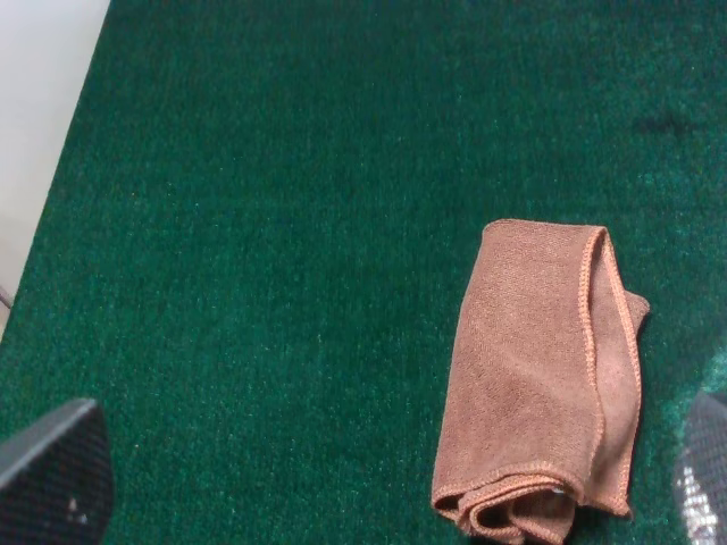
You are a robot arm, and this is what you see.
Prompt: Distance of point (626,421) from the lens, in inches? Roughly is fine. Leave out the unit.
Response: 14

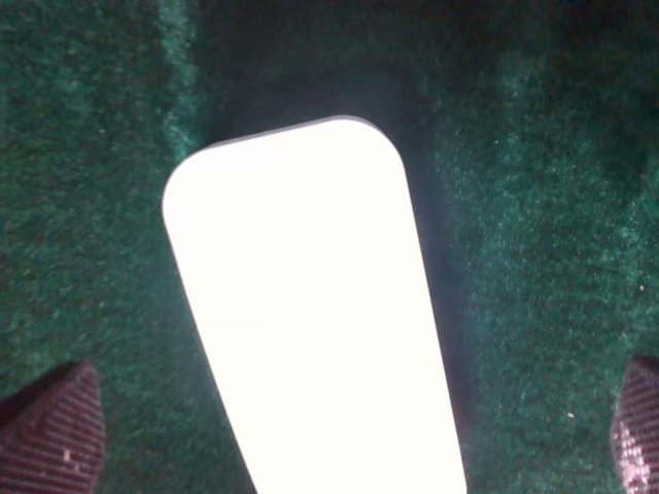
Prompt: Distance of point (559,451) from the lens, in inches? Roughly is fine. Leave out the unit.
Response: 9

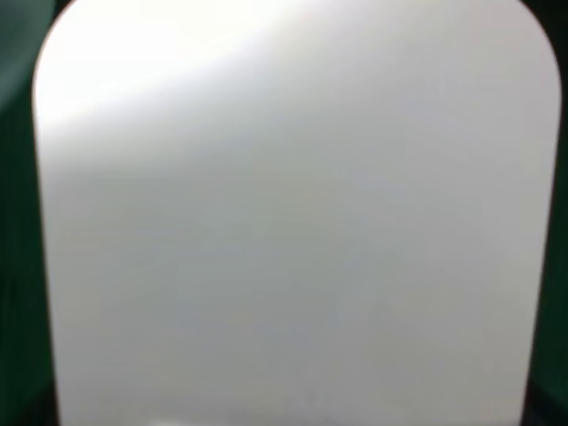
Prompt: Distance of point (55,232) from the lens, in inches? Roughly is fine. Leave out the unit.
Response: 3

